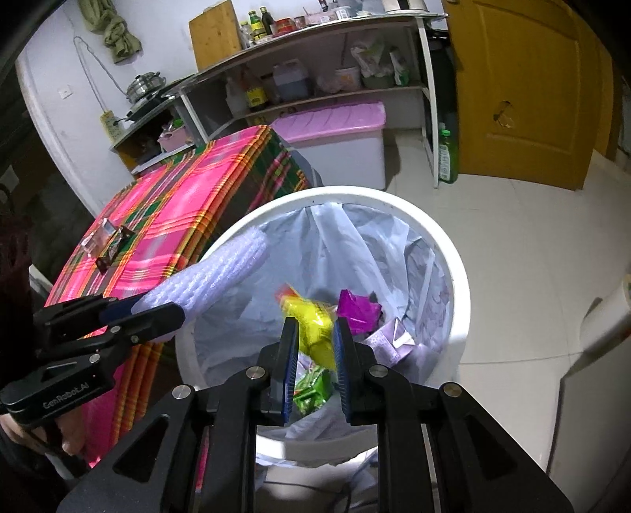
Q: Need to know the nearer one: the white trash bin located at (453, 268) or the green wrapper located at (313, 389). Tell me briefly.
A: The nearer one is the white trash bin.
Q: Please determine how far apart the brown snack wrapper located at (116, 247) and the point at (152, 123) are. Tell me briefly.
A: Roughly 1.322 metres.
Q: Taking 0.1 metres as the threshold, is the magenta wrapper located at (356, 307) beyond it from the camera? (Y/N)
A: Y
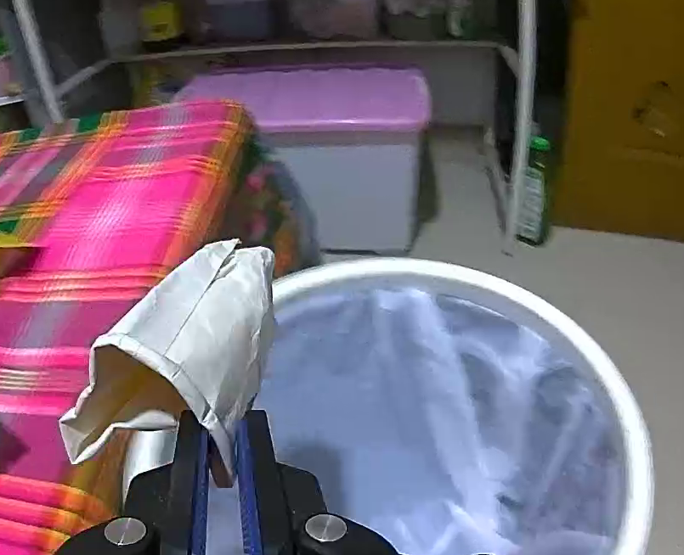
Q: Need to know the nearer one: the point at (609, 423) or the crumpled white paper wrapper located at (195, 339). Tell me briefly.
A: The nearer one is the crumpled white paper wrapper located at (195, 339).
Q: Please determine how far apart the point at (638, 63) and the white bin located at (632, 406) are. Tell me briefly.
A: Roughly 0.989 metres.
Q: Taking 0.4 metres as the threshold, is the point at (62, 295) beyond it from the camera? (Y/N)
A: N
